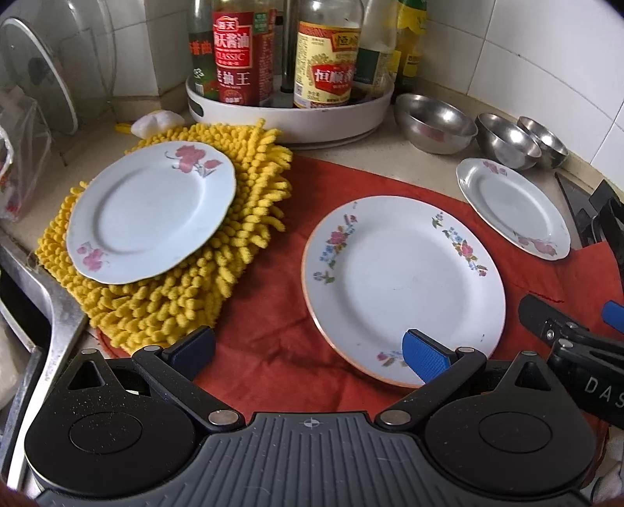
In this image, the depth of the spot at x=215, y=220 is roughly 22 cm.
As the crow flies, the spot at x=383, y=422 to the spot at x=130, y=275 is 21 cm.
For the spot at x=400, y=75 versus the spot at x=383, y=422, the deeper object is the spot at x=400, y=75.
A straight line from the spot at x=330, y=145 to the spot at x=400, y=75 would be 21 cm long.
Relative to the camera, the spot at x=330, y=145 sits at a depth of 33 cm.
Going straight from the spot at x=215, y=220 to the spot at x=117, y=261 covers 9 cm.
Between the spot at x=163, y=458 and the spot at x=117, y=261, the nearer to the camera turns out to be the spot at x=163, y=458.
